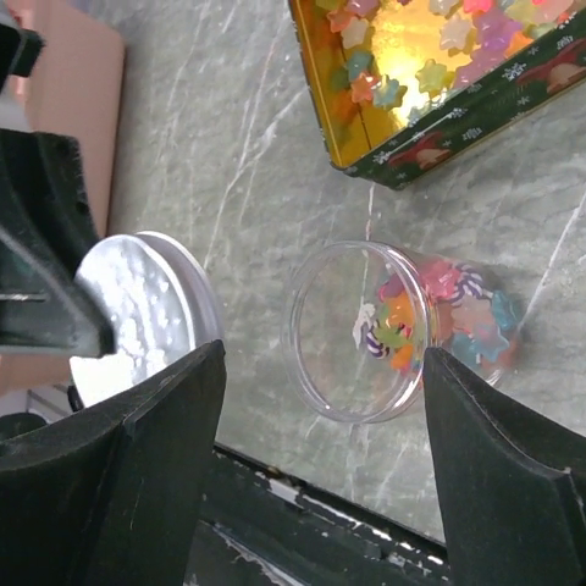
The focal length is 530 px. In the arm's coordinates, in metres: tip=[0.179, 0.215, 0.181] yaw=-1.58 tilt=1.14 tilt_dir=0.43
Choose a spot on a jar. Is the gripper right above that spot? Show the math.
Jar: pixel (388, 327)
Going straight down, the gripper lands at: (555, 349)
Offset right in the image ≈ -0.084 m
Offset up in the image ≈ 0.012 m
Image right, in the arm's axes = (cos(yaw), sin(yaw)) = (cos(-1.58), sin(-1.58)) = (-0.009, -1.000)
Image up, in the arm's axes = (-sin(yaw), cos(yaw)) = (1.000, -0.009)
Move = offset right × image right + offset up × image up = -0.084 × (-0.009, -1.000) + 0.012 × (1.000, -0.009) = (0.013, 0.084) m
Goal = tip + move = (0.179, 0.215) + (0.013, 0.084) = (0.192, 0.299) m
Length of the move = √(0.013² + 0.084²) = 0.085 m
Lined up (within 0.02 m)? 0.085 ≥ 0.02, so no
